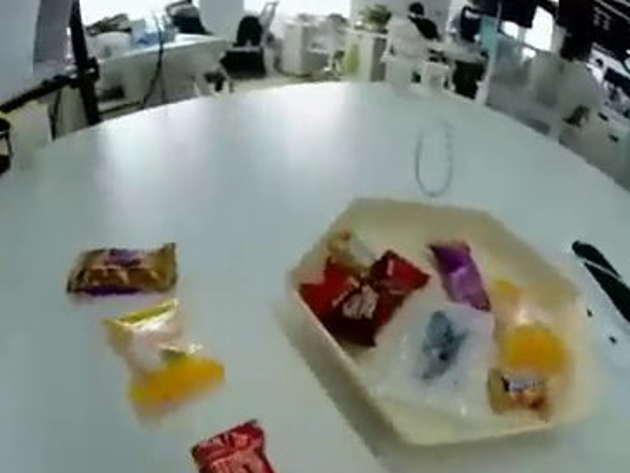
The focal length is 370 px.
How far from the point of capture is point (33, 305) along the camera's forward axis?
0.213 meters

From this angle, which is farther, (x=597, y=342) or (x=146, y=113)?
(x=146, y=113)

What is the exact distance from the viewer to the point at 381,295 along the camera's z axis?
0.223m

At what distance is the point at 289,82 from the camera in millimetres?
4185

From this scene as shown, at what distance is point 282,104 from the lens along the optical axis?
0.619 metres

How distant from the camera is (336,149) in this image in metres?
0.454

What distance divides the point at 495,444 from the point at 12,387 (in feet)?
0.966

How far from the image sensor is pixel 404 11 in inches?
194.80

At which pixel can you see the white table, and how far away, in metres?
(40,316), 0.205 metres

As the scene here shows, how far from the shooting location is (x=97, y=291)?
22.6 cm

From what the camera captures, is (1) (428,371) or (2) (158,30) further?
(2) (158,30)

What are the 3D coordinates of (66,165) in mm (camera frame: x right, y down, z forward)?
(-332, -115, 414)

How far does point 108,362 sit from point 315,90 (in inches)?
26.43

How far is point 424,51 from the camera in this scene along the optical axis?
113.46 inches

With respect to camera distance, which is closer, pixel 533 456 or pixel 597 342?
pixel 533 456

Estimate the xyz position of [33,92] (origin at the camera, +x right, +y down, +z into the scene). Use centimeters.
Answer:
(-50.1, -30.3, 49.6)

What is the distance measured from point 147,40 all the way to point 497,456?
253.3 cm

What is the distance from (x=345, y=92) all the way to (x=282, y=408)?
0.692 metres
